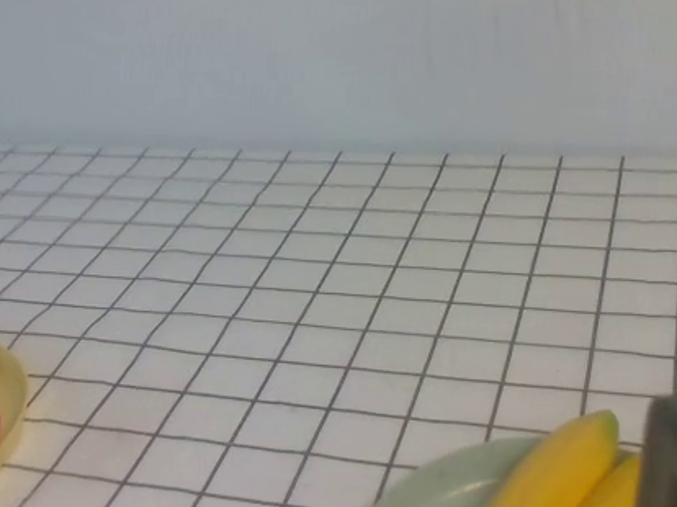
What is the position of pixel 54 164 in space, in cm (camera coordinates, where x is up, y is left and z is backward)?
(8.3, 26.6, -93.8)

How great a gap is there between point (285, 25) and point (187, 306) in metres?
0.257

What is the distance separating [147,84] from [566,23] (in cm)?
36.5

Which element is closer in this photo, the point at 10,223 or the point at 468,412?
the point at 468,412

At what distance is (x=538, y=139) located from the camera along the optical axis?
80.5 centimetres

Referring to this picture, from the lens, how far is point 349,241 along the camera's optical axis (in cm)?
74.7

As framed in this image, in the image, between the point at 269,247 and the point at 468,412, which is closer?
the point at 468,412

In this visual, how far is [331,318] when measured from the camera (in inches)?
26.15

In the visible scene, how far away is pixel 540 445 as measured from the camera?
1.610 feet

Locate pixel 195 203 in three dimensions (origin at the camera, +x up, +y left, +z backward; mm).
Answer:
(42, 120, -832)

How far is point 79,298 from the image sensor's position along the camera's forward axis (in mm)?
731

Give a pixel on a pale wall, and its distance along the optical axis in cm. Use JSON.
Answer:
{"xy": [345, 4], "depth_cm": 78.8}

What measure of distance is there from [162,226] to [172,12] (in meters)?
0.181

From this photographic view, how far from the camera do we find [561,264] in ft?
2.230

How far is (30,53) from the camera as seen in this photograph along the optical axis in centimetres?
90.4

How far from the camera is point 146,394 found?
2.043 feet

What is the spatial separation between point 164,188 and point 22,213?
123mm

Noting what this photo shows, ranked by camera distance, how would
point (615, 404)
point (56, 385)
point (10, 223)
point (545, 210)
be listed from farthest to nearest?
point (10, 223) → point (545, 210) → point (56, 385) → point (615, 404)
